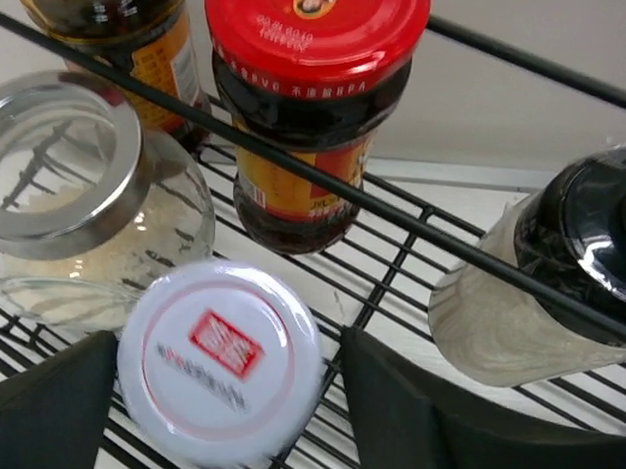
Edge to edge, how wide is the white printed lid in cm? Leave out the unit.
6.0
